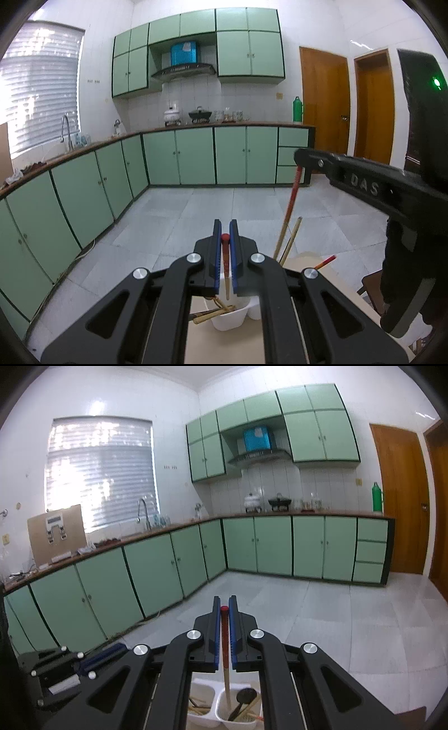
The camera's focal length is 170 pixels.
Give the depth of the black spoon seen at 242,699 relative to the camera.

0.7ft.

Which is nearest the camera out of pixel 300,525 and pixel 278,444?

Pixel 300,525.

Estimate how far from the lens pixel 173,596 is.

5.4ft.

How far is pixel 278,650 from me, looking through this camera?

0.2ft.

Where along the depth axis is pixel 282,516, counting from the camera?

5.9ft.

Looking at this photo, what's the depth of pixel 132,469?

5.4ft.

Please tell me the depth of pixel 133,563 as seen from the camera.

4.3ft.

